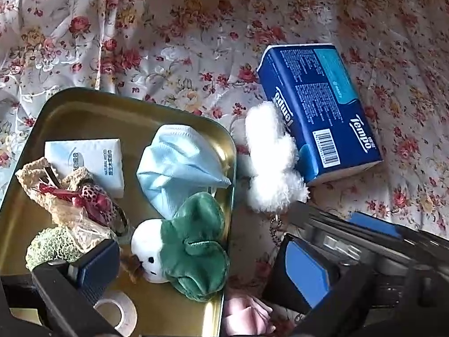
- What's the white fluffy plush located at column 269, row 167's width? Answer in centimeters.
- 5.1cm
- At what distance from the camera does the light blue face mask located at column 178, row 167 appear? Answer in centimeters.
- 29.7cm
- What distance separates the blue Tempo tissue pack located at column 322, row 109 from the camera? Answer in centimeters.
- 33.2cm
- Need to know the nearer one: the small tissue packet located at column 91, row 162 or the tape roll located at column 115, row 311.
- The tape roll
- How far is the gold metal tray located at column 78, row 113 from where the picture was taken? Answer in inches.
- 13.1in
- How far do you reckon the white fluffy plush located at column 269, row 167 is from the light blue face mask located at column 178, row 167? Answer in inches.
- 3.5in
